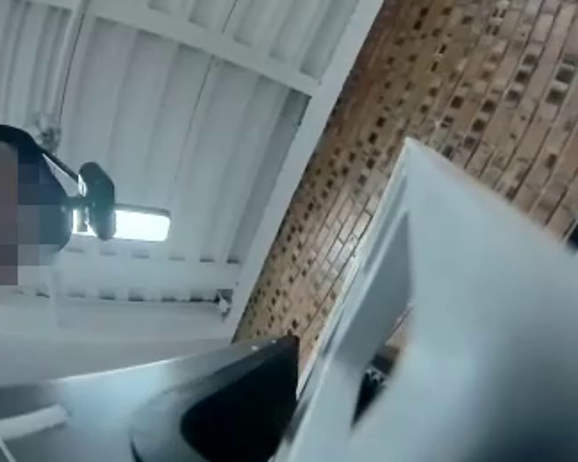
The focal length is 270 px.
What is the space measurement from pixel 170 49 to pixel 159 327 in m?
1.910

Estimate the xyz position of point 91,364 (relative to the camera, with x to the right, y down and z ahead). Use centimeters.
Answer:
(-155.2, 105.5, 180.7)

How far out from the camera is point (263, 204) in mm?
2003

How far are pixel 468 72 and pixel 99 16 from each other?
5.239 ft

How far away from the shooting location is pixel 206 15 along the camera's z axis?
46.03 inches

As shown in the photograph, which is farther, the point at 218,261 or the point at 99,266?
the point at 218,261

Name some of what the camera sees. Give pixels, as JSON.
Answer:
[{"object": "shelf", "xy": [500, 387]}]

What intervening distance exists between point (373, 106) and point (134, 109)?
126.6 cm

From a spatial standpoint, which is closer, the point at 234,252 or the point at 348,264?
the point at 348,264

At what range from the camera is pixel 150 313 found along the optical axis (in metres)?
2.055

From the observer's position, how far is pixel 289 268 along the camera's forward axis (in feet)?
4.952

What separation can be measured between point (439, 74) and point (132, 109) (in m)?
1.517

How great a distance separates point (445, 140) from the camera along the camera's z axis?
0.783 m

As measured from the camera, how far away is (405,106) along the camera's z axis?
3.047ft

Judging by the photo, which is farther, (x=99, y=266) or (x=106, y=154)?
(x=99, y=266)

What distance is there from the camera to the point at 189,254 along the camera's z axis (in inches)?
79.58

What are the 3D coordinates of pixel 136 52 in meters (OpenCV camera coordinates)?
(-0.825, -0.908, 1.165)

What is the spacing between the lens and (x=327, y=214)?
50.18 inches
